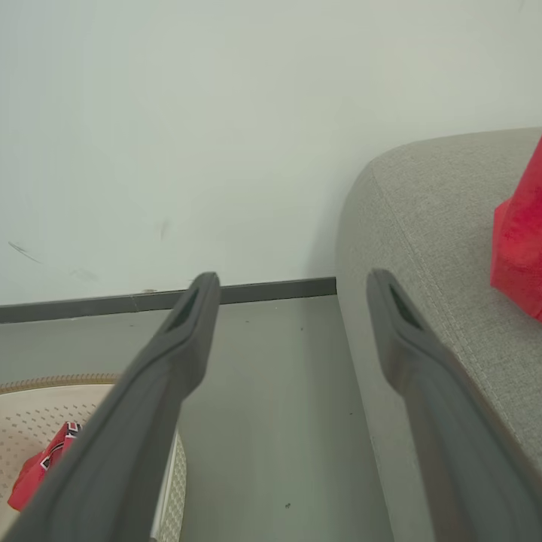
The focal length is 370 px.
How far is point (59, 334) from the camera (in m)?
0.710
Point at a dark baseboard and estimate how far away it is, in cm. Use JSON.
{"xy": [315, 287], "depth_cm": 70.8}
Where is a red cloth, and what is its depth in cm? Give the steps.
Location: (27, 475)
Edge pixels: (9, 505), (70, 422)
Span in pixels = √((70 − 9)² + (505 − 422)²) = 103 px
True span ≈ 11.9 cm
Depth = focal length × true span / span in pixels = 370 × 11.9 / 103 = 42.7 cm
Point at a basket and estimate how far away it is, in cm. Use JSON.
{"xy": [0, 427], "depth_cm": 46.9}
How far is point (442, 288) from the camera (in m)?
0.273
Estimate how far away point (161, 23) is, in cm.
42.0
